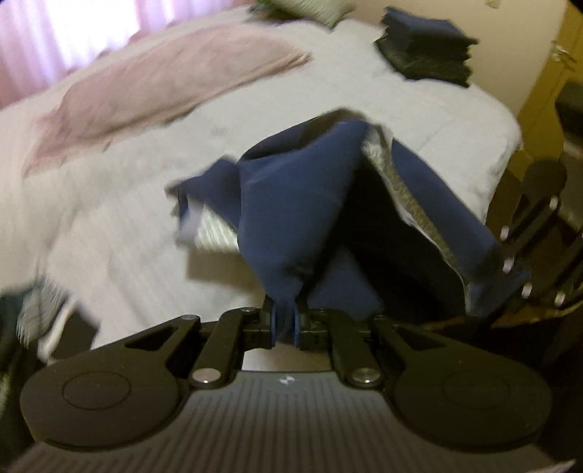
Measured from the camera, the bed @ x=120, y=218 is 393 mm away.
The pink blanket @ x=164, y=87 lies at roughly 519 mm from the camera.
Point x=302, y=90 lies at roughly 591 mm from the camera.
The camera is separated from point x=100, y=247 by 365 mm.
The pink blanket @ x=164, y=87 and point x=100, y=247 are 394 mm apart.
